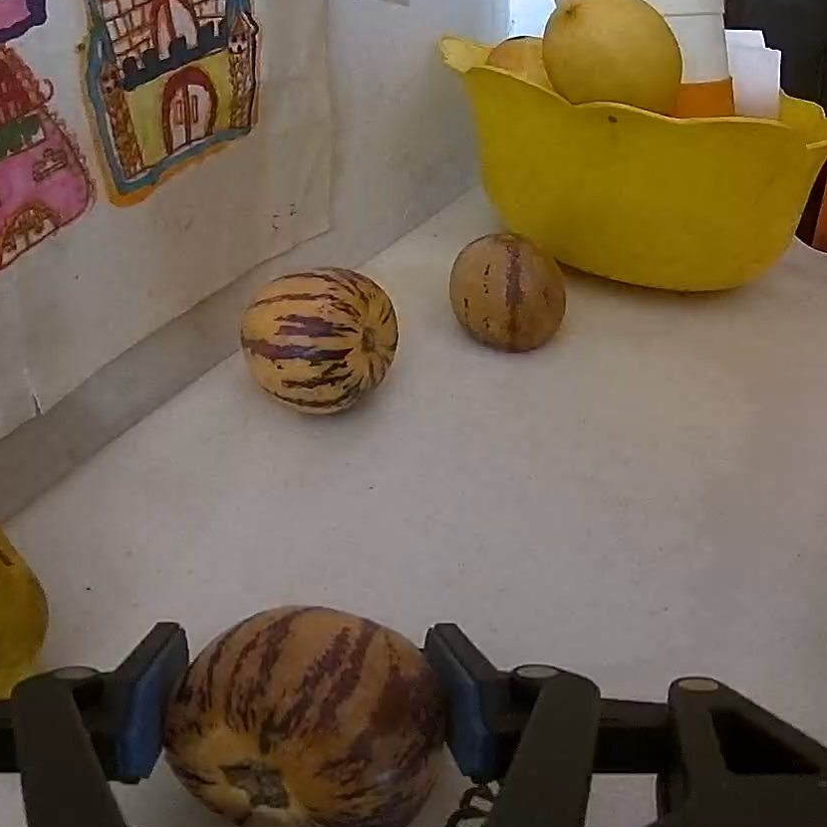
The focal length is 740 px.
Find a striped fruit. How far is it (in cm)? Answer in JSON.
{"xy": [317, 331], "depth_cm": 22.9}
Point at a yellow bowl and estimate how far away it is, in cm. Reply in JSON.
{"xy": [633, 196], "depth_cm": 27.1}
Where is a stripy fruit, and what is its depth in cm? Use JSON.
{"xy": [505, 286], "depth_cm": 27.0}
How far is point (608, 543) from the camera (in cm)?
20.3
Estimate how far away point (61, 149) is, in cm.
18.3
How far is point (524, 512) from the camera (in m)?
0.215
